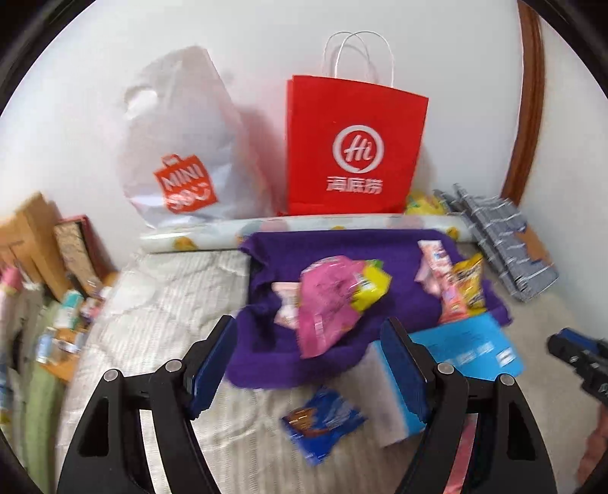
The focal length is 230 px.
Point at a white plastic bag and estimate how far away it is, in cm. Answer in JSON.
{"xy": [182, 144], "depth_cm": 26.5}
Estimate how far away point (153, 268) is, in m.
0.32
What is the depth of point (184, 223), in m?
0.34
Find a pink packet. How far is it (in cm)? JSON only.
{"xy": [326, 300], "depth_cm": 20.5}
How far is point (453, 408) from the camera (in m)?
0.05
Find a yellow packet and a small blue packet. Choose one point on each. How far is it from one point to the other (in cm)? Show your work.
Yellow packet: at (370, 288), depth ≈ 20.1 cm
Small blue packet: at (323, 422), depth ≈ 15.9 cm
Offset across the image ≈ 11.7 cm
Depth offset = 20.1 - 15.9 = 4.2 cm
Distance = √(offset across the image² + depth offset²) = √(11.7² + 4.2²) = 12.4 cm
